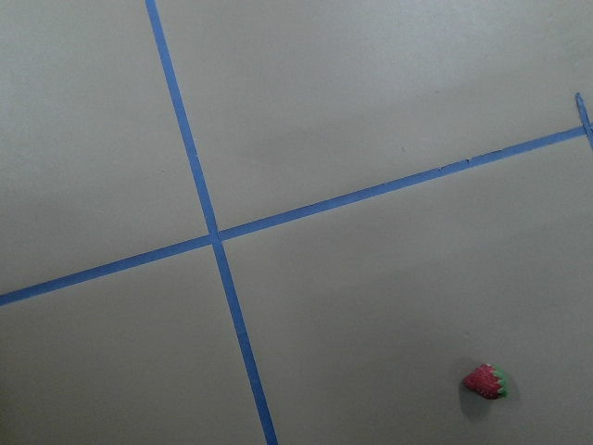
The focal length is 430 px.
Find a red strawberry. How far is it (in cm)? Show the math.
Location: (486, 380)
Edge pixels: (480, 394), (496, 368)
Size in the image = sqrt((496 - 480)^2 + (394 - 368)^2) = 31 px
Real size: about 2.7 cm
Distance = focal length * real size / size in the image = 430 * 2.7 / 31 = 37.5 cm
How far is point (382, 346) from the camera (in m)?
0.410
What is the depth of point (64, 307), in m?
0.405
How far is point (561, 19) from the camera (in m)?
0.464
